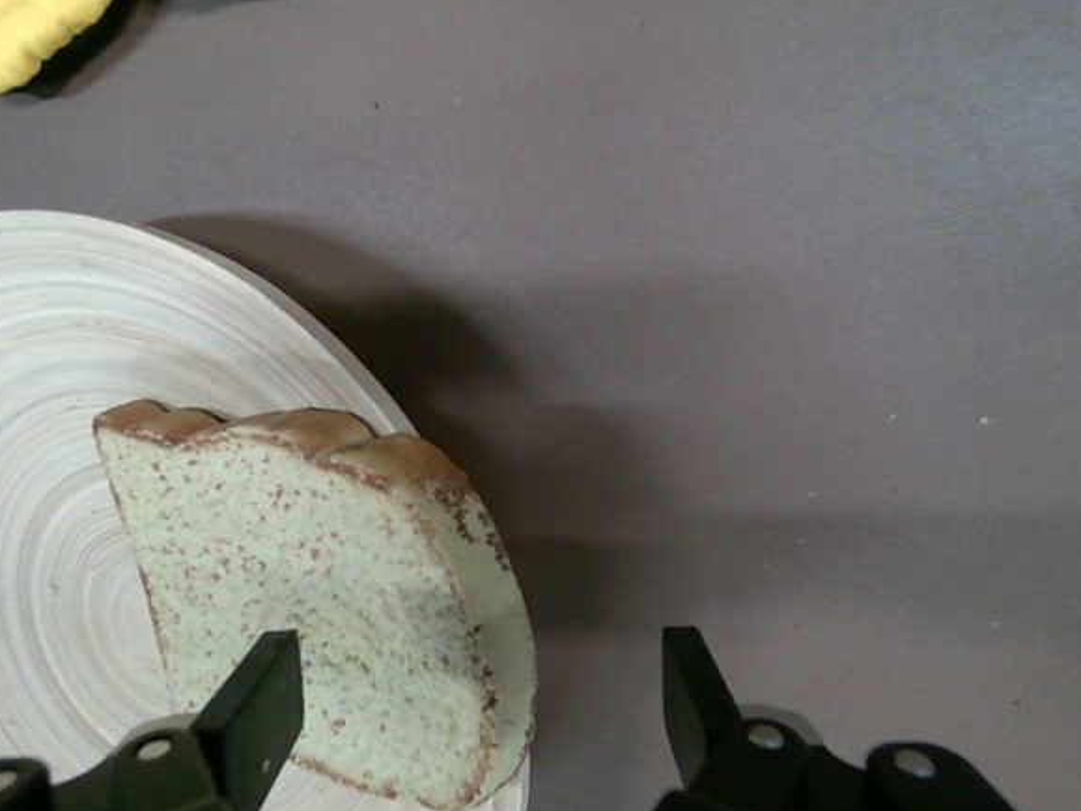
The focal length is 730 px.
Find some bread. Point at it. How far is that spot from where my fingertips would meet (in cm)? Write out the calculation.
Where the fingertips would meet: pixel (481, 651), depth ≈ 16.4 cm
Bread: pixel (320, 570), depth ≈ 16.9 cm
Forward = object depth − fingertip depth = 16.9 − 16.4 = 0.5 cm
Right of the fingertips ≈ -3.8 cm
Down from the fingertips ≈ -1.7 cm
Straight-line distance = √(forward² + right² + down²) = √(0.5² + (-3.8)² + (-1.7)²) = 4.2 cm
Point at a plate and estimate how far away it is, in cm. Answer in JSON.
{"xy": [21, 479], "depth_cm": 25.3}
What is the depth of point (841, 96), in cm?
17.8
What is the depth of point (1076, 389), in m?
0.177
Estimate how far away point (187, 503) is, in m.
0.186
